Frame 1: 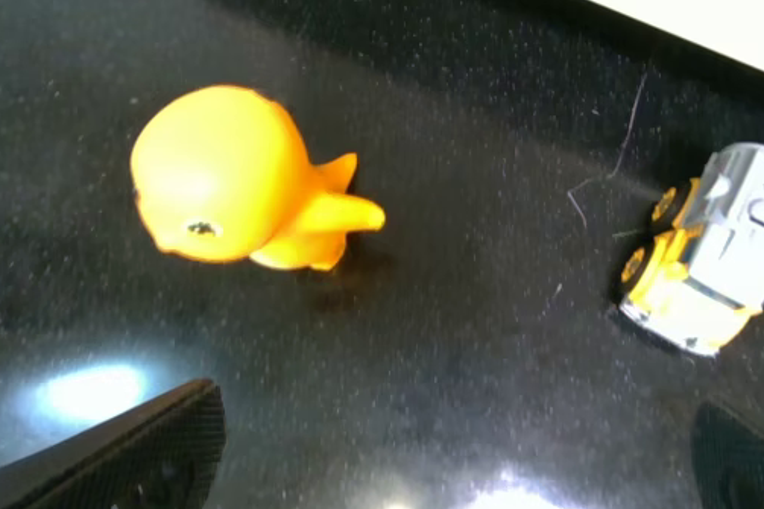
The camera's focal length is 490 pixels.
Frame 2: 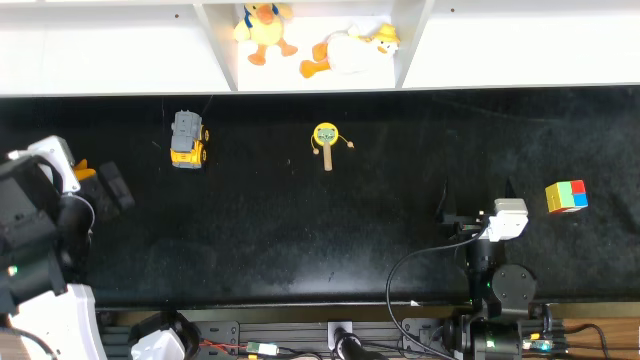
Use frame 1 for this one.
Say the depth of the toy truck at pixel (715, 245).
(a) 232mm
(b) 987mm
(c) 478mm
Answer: a
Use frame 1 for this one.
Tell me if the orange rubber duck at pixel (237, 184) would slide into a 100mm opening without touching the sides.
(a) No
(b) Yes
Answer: b
